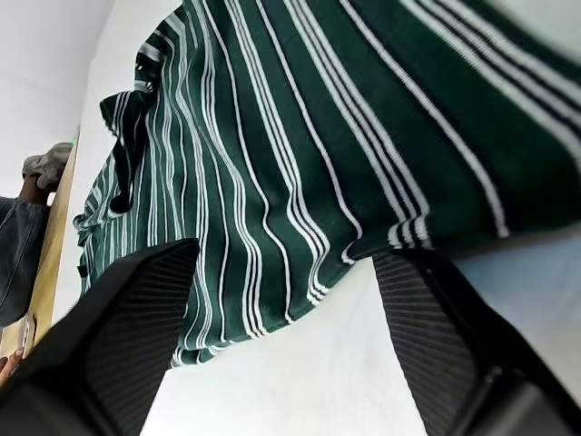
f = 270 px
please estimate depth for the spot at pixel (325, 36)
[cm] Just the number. 12.5
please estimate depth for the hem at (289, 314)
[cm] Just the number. 12.6
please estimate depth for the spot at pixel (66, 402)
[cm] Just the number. 4.7
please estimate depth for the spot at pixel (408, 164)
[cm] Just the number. 9.5
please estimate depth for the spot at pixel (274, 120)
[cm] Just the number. 14.2
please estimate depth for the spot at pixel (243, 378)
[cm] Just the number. 14.2
